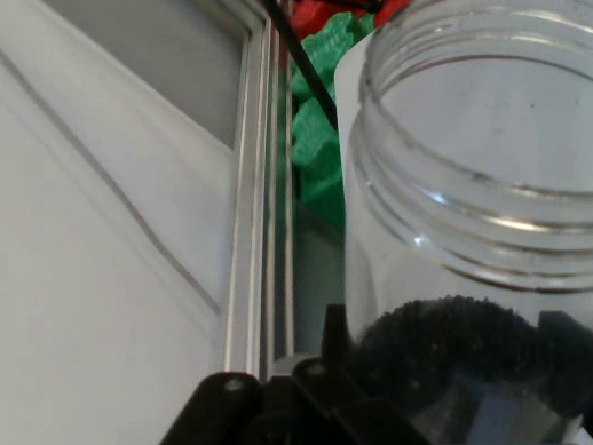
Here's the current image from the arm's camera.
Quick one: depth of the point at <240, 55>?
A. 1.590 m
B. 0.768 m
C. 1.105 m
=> C
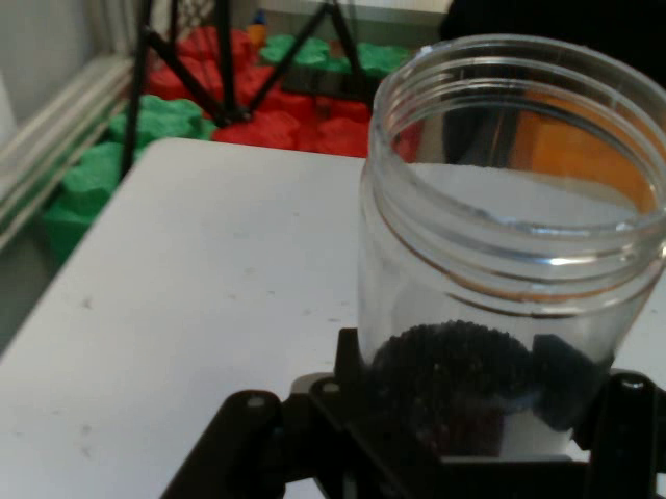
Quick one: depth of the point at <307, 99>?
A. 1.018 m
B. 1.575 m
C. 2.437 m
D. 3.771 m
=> A
